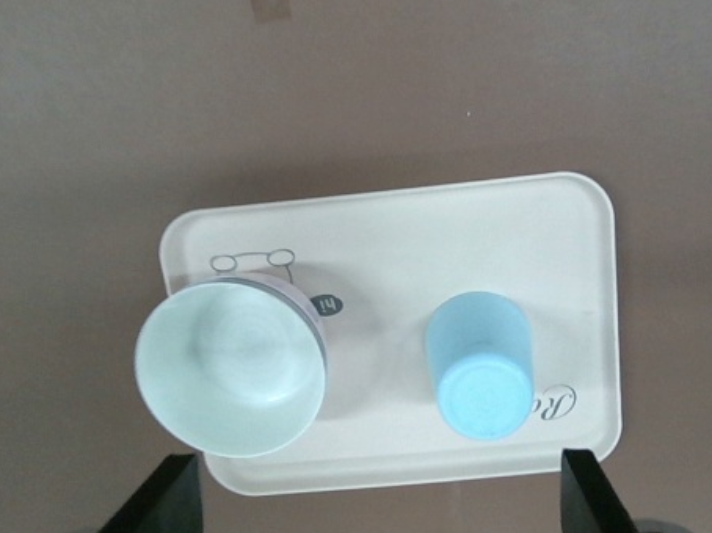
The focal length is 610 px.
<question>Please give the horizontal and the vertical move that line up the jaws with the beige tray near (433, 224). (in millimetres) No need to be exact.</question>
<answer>right: 18 mm, up: 46 mm</answer>
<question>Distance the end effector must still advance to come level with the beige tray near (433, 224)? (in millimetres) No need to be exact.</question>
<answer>250 mm</answer>
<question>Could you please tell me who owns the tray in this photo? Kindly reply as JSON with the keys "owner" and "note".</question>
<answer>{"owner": null, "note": "Sorry, the photo doesn't show who owns the tray."}</answer>
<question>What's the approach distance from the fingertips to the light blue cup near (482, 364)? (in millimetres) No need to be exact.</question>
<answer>177 mm</answer>
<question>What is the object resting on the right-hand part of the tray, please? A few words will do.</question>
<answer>An upside-down blue cup.</answer>
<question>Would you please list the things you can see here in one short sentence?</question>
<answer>A pale tray holding a wide, open container and a blue cup sits on a brownish surface, with dark gripper fingers at the bottom edge.</answer>
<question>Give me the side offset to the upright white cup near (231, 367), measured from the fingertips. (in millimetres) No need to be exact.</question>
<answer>left: 122 mm</answer>
